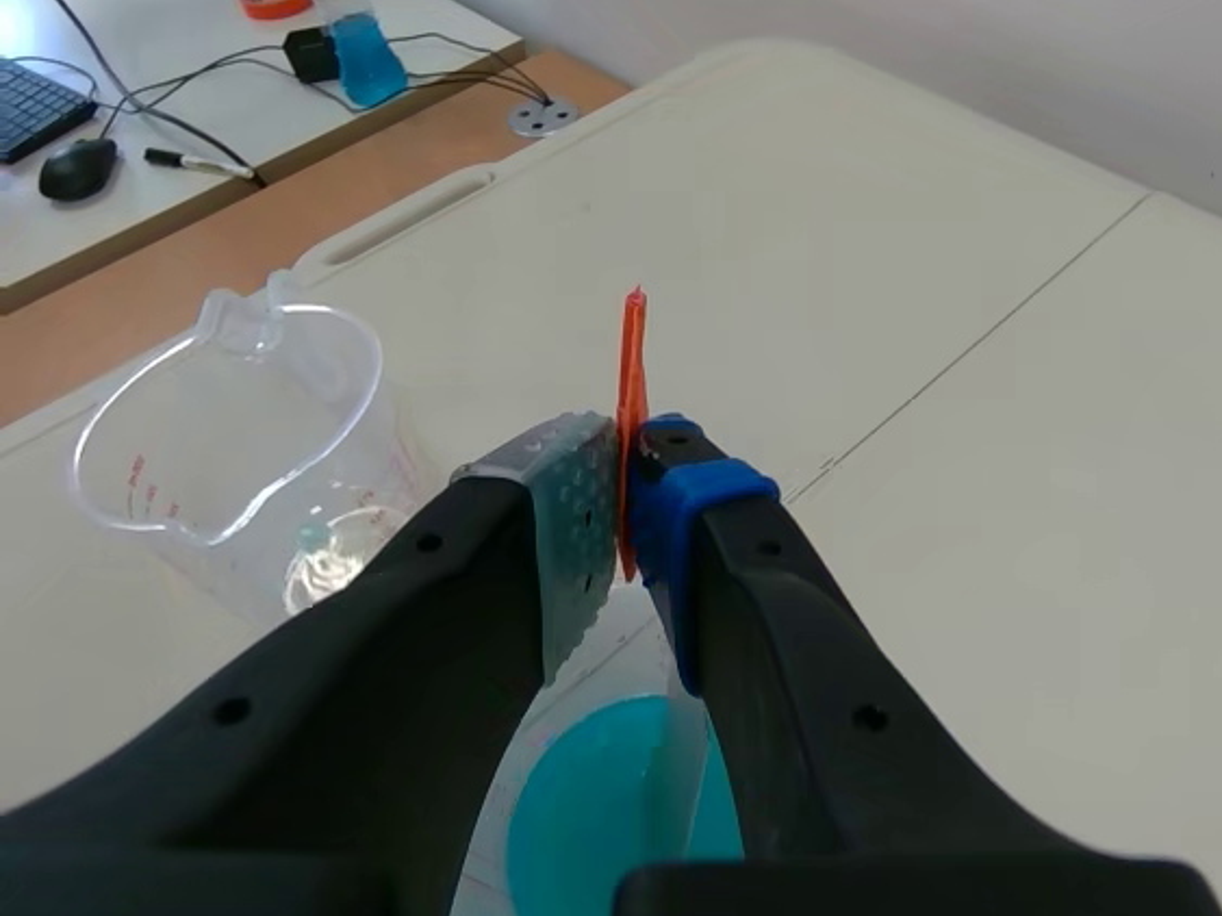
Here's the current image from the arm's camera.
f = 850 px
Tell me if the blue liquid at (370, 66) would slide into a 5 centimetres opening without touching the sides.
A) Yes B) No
B
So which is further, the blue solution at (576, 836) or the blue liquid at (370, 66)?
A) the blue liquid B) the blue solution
A
